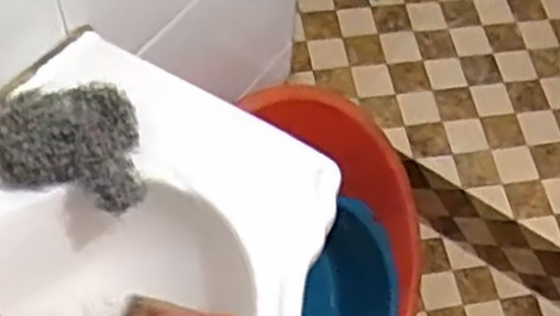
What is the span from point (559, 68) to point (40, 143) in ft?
3.607

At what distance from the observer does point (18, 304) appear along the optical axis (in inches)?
30.23

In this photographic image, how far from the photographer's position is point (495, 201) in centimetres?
135.8

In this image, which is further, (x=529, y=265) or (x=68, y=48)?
(x=529, y=265)

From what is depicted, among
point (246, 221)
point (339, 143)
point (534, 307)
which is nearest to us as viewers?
point (246, 221)

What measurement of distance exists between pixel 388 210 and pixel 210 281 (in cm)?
65.6

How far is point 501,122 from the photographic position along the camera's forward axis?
1425 mm

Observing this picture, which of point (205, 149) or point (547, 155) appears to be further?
point (547, 155)

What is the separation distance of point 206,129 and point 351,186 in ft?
1.943

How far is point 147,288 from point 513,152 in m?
0.841

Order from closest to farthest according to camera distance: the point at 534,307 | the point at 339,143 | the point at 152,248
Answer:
the point at 152,248
the point at 339,143
the point at 534,307

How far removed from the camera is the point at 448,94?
147.2 centimetres

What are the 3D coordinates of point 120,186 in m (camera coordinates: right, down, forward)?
(-0.142, 0.026, 0.718)

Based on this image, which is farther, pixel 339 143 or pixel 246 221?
pixel 339 143

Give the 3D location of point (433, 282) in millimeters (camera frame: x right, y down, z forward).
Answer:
(280, 228, 1433)

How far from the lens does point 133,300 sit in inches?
28.66

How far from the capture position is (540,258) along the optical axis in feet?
4.537

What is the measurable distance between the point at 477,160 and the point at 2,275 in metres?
0.882

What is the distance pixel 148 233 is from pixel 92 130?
12.1 cm

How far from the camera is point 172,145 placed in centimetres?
77.5

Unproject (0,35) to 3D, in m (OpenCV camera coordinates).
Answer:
(-0.256, -0.112, 0.753)

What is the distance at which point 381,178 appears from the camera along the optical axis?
4.372 ft

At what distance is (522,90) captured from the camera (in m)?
1.484
